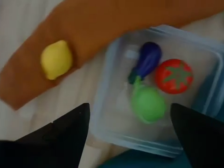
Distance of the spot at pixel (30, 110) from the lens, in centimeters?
27.0 centimeters.

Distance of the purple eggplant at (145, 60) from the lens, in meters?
0.230 meters.

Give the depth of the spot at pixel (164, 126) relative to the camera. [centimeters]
27.7 centimeters.

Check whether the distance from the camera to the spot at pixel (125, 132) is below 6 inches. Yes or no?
No.

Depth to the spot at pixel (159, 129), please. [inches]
10.9 inches.

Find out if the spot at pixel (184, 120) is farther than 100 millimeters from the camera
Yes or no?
No.

